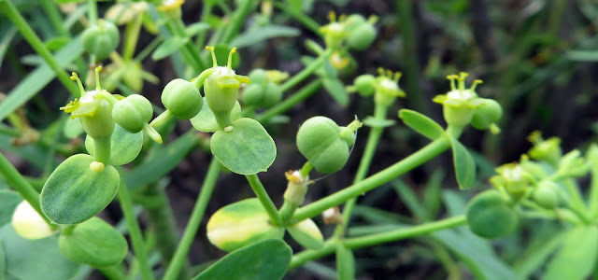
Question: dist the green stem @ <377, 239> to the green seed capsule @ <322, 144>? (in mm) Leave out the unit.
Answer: 18

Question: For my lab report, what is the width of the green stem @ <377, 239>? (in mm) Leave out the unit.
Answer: 1

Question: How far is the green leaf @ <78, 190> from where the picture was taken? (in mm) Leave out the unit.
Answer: 72

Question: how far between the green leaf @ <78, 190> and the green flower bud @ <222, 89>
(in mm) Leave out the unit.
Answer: 14

